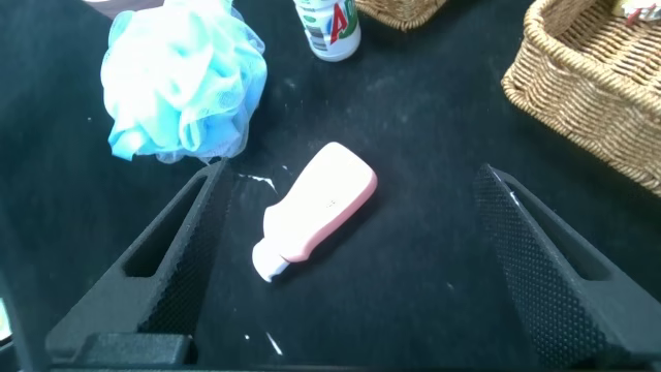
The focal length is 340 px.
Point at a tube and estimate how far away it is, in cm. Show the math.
Pixel: (320, 207)
Endpoints: (256, 271), (359, 157)
Size in the image = sqrt((359 - 256)^2 + (271 - 157)^2) = 154 px
Real size ≈ 11.8 cm
Distance from the camera = focal length * real size / size in the image = 340 * 11.8 / 154 = 26.1 cm
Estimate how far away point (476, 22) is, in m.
0.304
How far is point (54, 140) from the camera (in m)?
0.388
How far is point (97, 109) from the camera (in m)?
0.388
